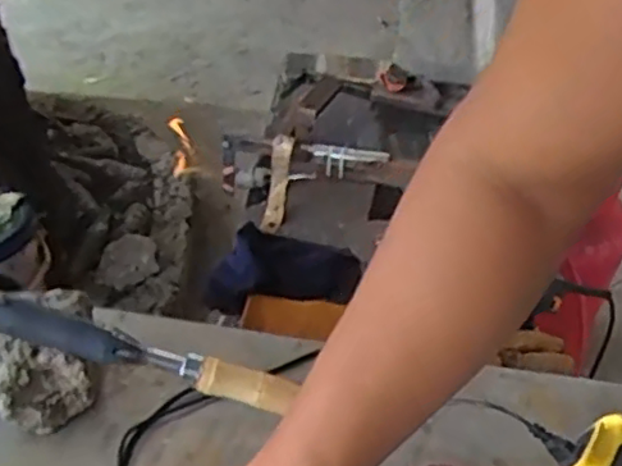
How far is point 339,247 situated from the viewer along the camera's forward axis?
3.565 ft

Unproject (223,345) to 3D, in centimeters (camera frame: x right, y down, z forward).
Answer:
(-8.2, 10.5, 71.7)

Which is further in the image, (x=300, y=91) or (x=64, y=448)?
(x=300, y=91)

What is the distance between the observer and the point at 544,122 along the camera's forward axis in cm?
33.3

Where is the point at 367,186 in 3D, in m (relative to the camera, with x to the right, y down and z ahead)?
(0.084, -0.069, 1.140)

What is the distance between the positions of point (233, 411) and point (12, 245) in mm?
859

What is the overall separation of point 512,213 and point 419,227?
0.153ft

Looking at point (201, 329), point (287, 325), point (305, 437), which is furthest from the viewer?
point (287, 325)

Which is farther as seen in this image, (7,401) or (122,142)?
(122,142)

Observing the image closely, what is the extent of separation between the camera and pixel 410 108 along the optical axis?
1360 millimetres

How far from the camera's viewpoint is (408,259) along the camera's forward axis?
39.1 centimetres

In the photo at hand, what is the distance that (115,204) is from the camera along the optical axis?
181.3 cm

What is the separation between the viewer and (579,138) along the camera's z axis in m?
0.325

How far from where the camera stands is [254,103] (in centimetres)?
282.2

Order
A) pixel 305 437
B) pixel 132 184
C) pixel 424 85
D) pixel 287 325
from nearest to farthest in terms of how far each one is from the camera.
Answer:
pixel 305 437
pixel 287 325
pixel 424 85
pixel 132 184

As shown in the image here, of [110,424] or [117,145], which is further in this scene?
[117,145]

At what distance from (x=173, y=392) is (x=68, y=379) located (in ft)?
0.328

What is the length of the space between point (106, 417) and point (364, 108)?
2.656 ft

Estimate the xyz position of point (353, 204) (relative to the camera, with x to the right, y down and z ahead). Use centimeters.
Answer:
(6.3, -4.2, 113.8)

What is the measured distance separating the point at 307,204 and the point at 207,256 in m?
0.634

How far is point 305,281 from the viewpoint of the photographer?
3.300 feet

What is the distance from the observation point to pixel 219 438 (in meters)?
0.659

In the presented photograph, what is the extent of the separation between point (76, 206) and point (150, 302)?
31.6 centimetres
